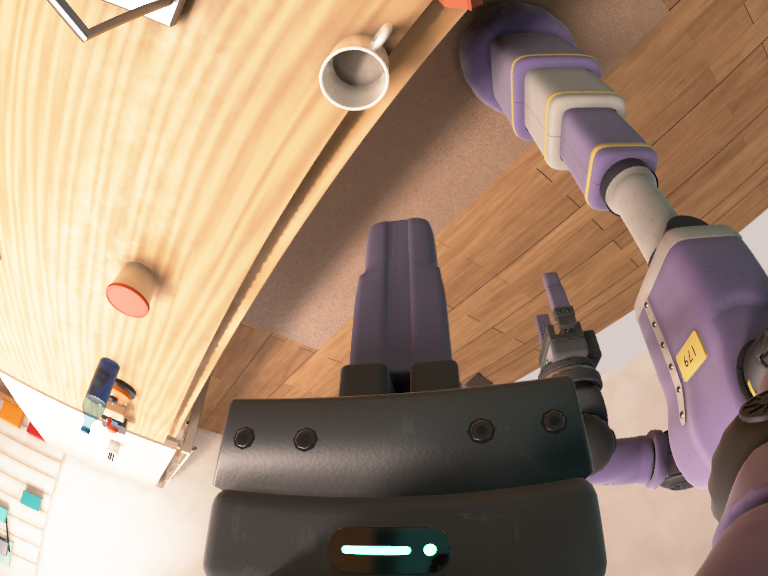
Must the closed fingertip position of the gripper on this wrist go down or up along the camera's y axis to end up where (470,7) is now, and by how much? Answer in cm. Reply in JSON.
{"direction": "up", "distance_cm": 28.9}

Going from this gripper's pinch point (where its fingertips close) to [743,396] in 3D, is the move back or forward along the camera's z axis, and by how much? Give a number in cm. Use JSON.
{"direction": "forward", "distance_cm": 14.2}

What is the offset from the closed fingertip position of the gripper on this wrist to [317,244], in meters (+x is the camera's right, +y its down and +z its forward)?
(-0.357, -0.214, 1.922)

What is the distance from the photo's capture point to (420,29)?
0.522 metres

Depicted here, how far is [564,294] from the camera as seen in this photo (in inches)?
15.48

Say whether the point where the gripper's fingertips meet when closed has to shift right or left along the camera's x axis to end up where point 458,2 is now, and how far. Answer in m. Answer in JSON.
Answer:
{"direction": "right", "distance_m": 0.079}

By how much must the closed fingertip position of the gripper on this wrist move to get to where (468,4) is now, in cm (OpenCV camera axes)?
(8.7, -29.5, 21.8)

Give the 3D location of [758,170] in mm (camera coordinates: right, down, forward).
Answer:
(2177, -683, 1474)

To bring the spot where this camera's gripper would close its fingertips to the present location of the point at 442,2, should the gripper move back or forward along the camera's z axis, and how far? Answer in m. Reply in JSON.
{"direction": "forward", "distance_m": 0.263}

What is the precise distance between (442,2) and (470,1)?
7.0 cm

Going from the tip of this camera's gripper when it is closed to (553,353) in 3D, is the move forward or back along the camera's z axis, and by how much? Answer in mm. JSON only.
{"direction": "forward", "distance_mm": 236}

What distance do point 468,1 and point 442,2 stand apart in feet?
0.219

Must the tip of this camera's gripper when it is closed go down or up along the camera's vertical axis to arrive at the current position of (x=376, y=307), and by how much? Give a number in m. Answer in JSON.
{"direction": "down", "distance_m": 0.021}

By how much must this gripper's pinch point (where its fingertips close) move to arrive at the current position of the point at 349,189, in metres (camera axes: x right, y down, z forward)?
(-0.167, -0.442, 1.659)

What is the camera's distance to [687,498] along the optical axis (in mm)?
1973

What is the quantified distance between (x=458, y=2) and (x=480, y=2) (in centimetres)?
3.3

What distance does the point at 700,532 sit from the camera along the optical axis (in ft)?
5.737

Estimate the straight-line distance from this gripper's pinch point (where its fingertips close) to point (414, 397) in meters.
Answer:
0.070

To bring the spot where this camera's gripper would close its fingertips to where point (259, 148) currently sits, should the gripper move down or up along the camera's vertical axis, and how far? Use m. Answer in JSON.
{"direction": "up", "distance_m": 0.224}

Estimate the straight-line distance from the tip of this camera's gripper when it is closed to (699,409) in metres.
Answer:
0.449
